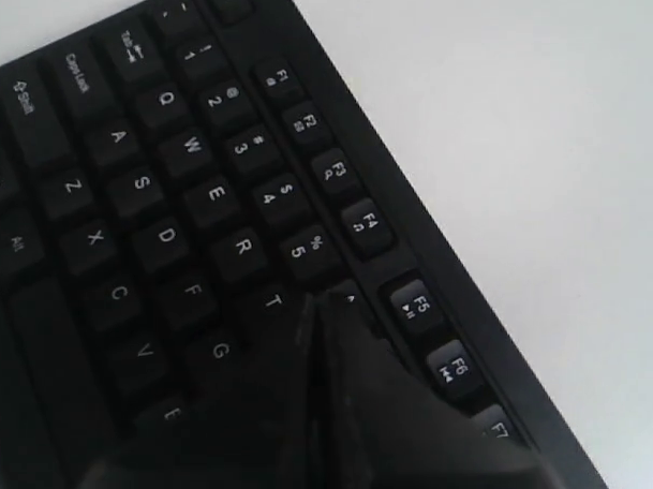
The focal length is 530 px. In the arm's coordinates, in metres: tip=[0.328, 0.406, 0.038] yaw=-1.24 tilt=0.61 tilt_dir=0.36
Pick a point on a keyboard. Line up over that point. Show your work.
Keyboard: at (179, 169)
Going straight down, the gripper lands at: (314, 356)
Error right in the picture ≈ -0.043 m
Error up in the picture ≈ 0.055 m
Picture right, in the arm's axes = (cos(yaw), sin(yaw)) = (cos(-1.24), sin(-1.24)) = (0.325, -0.946)
Picture up, in the arm's axes = (-sin(yaw), cos(yaw)) = (0.946, 0.325)
Move = error right · picture right + error up · picture up = -0.043 · (0.325, -0.946) + 0.055 · (0.946, 0.325) = (0.038, 0.059) m
Goal = tip + move = (0.328, 0.406) + (0.038, 0.059) = (0.366, 0.465) m
Length of the move = √(0.038² + 0.059²) = 0.070 m
Lined up to begin with (within 0.02 m)? 0.070 ≥ 0.02, so no
